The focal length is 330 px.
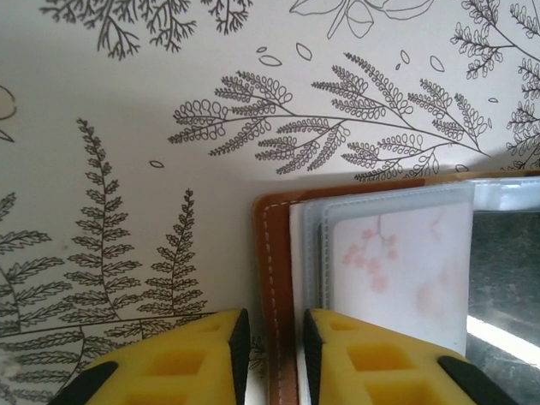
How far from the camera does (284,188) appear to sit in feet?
0.307

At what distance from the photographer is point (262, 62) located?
0.283 ft

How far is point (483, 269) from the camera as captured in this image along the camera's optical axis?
4.64 inches

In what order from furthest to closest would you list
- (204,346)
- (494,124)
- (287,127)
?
(494,124), (287,127), (204,346)

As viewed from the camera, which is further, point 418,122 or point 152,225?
point 418,122

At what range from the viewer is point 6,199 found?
71 mm

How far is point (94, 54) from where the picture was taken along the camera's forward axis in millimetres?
73

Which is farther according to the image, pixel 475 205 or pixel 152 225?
pixel 475 205

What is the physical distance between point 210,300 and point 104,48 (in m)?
0.066

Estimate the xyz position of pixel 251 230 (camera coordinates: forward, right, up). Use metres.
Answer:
(0.092, -0.005, -0.008)

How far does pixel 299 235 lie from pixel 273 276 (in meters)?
0.013

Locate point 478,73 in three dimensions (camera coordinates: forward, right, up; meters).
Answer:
(0.113, 0.072, 0.045)

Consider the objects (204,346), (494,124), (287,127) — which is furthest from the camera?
(494,124)

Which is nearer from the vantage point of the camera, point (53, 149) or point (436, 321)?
point (53, 149)

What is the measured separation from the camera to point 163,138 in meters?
0.080

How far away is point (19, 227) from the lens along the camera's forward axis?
0.237ft

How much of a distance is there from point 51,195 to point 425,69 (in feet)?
0.364

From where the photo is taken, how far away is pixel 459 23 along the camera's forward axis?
4.24 inches

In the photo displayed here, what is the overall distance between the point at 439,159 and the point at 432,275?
0.127 feet

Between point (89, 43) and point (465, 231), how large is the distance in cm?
11.8

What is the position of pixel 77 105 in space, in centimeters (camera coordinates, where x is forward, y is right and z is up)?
(7.3, -4.2, 2.1)

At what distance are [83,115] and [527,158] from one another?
0.153 m

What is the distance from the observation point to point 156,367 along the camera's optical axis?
69mm
